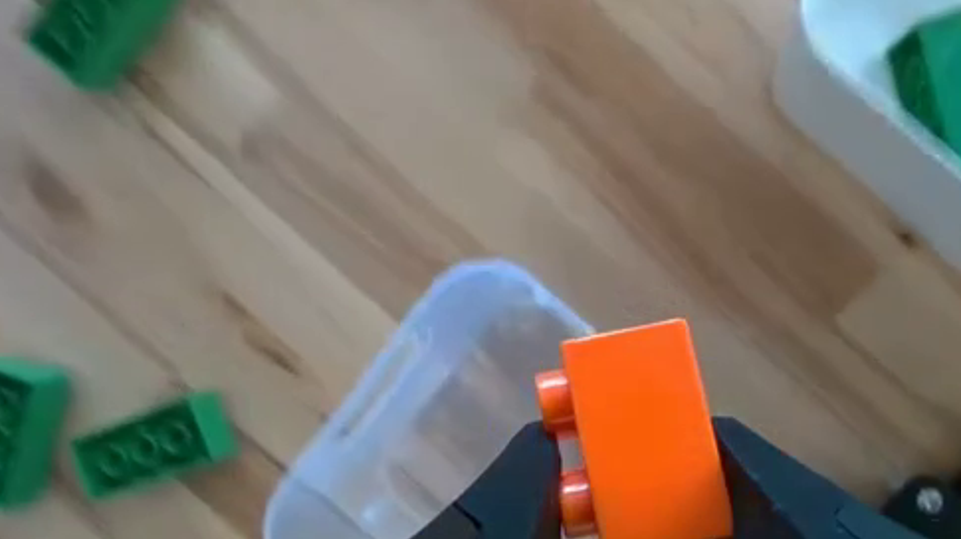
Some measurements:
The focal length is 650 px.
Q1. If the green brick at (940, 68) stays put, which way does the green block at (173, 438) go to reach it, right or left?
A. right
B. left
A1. A

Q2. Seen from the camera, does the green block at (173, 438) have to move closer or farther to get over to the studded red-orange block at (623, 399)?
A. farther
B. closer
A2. B

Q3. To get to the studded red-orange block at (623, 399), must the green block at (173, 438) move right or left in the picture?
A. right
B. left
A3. A

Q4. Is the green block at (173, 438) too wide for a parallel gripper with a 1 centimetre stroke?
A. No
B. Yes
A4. B

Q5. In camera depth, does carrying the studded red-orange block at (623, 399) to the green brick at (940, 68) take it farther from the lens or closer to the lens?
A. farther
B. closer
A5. A

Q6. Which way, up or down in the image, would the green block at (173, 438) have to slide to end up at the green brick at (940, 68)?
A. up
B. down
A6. A

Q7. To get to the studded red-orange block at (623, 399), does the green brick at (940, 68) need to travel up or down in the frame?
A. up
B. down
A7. B

